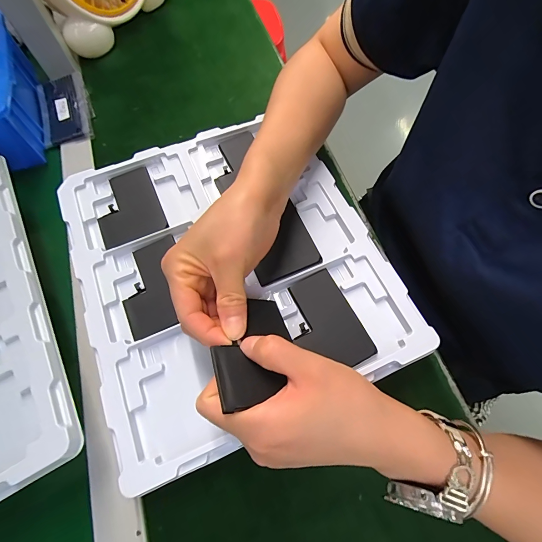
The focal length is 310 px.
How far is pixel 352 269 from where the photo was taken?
0.994ft

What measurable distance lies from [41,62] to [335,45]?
41.3 centimetres

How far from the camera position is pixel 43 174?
0.412 meters

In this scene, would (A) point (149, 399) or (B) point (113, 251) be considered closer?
(A) point (149, 399)

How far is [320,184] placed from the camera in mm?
339

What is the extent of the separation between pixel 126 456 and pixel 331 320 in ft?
0.654

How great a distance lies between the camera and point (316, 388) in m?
0.182

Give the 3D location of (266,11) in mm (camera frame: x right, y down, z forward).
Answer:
(-16, -931, 1115)

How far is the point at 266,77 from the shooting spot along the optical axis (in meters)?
0.465

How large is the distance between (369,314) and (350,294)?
2.5 centimetres

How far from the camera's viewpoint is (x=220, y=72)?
0.465 meters

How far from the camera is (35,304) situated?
25.7cm

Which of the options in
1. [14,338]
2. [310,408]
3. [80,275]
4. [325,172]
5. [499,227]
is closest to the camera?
[310,408]

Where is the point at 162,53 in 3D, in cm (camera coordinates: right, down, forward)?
(-16.9, -33.8, 48.3)

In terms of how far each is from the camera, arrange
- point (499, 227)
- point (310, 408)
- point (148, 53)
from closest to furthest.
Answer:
point (310, 408) → point (499, 227) → point (148, 53)

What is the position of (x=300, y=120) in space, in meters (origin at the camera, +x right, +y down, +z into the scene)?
(0.029, -0.145, 0.299)

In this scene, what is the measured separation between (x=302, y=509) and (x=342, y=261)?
0.718ft

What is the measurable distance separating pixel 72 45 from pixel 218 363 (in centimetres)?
53.4

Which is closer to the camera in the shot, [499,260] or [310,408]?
[310,408]

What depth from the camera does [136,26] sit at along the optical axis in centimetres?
50.8

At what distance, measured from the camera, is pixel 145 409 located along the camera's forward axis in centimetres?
25.9

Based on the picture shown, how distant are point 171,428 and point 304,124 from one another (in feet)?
0.974
